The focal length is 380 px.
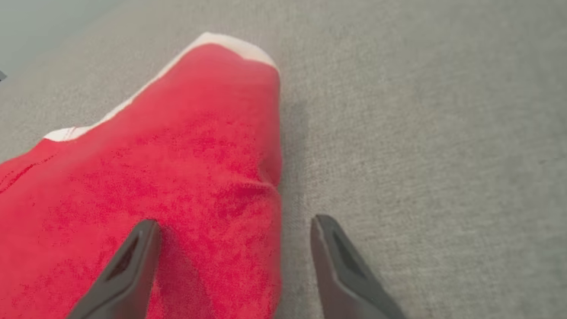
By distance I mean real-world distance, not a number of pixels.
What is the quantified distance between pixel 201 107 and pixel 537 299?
0.333ft

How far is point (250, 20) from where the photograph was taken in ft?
0.687

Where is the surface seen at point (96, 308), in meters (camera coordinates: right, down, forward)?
(-0.037, 0.030, 0.068)

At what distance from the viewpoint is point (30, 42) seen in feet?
2.286

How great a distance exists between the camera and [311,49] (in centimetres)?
17.4

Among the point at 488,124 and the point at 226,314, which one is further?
the point at 488,124

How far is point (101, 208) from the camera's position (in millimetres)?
112

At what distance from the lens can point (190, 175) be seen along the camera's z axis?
109 mm

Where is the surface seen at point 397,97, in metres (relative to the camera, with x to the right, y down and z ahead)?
(0.039, -0.021, 0.141)

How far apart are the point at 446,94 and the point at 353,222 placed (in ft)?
0.175

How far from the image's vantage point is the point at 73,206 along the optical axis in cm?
11.4

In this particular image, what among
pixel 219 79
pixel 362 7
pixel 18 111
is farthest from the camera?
pixel 18 111

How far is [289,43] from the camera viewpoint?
0.602 ft

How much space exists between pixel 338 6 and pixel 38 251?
0.162m

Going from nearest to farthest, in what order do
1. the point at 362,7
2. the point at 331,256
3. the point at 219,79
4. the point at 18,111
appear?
the point at 331,256 < the point at 219,79 < the point at 362,7 < the point at 18,111

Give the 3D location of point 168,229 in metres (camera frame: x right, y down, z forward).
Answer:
(-0.033, 0.020, 0.105)

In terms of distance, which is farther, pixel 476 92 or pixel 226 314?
pixel 476 92

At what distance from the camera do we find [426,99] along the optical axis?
13.6 centimetres

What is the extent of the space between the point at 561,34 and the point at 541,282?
0.266 feet

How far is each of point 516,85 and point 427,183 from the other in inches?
1.63

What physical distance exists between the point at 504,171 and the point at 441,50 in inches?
2.08

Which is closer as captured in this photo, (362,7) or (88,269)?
(88,269)

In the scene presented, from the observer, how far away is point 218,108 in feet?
0.382
